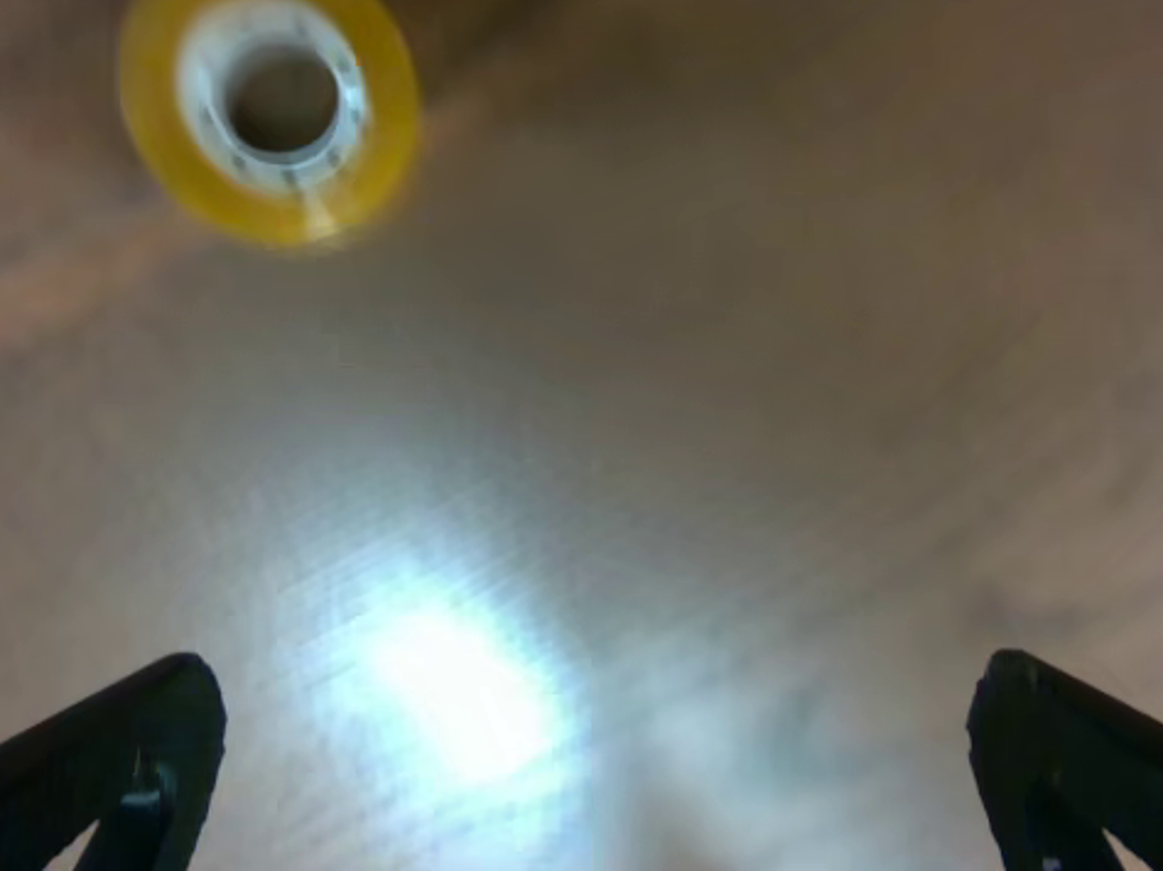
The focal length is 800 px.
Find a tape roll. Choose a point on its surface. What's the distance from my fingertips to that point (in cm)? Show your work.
Where the fingertips would meet: at (582, 718), depth: about 9.5 cm
Tape roll: at (273, 99), depth: about 16.9 cm
Forward = object depth - fingertip depth = 16.9 - 9.5 = 7.4 cm
Right of the fingertips: about -6.6 cm
Down from the fingertips: about -10.4 cm
Straight-line distance = sqrt(forward^2 + right^2 + down^2) = sqrt(7.4^2 + (-6.6)^2 + (-10.4)^2) = 14.4 cm
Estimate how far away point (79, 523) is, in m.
0.18
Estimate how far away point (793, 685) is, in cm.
23.4
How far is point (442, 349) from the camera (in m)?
0.19
